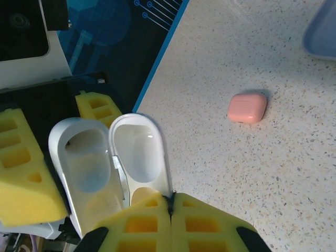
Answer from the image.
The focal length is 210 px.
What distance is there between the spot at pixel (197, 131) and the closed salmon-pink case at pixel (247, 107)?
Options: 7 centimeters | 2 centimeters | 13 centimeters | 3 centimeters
13 centimeters

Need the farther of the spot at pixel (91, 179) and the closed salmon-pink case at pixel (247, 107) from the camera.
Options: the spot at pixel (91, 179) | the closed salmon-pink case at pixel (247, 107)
the closed salmon-pink case at pixel (247, 107)

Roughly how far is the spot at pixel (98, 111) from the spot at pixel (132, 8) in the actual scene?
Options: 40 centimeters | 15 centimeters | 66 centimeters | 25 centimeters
66 centimeters

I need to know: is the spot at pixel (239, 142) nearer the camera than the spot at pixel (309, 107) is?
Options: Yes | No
No

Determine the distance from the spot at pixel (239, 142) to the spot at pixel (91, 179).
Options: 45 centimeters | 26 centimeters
26 centimeters

